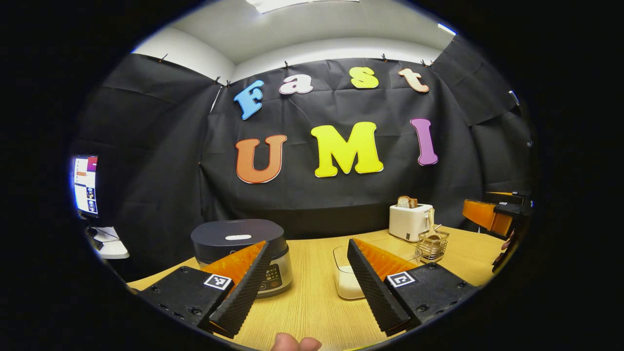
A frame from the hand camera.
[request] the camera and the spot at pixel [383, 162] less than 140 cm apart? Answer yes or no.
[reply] yes
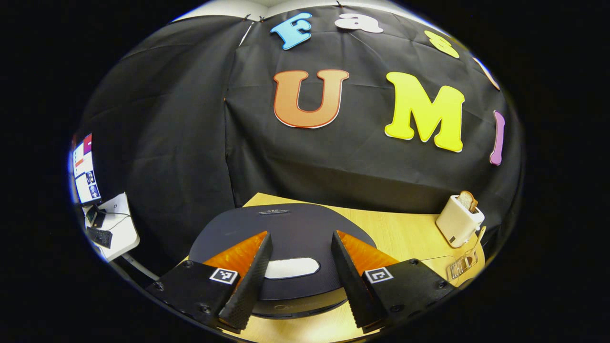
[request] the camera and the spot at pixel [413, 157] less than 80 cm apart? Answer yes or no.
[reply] yes
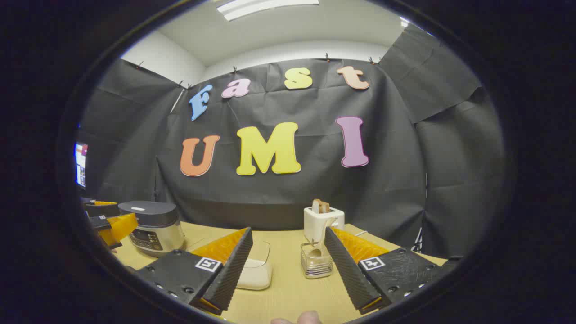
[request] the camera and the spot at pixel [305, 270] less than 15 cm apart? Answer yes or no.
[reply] no
